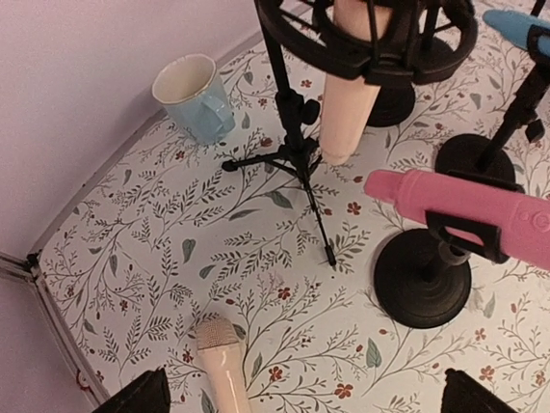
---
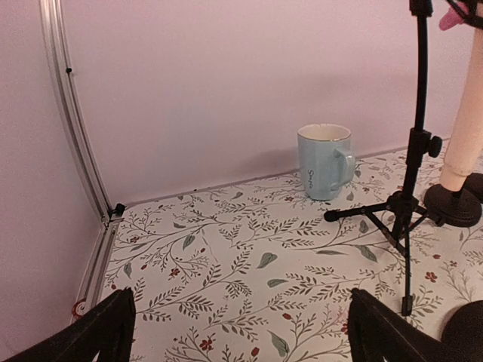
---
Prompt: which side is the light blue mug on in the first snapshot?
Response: left

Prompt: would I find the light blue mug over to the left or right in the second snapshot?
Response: right

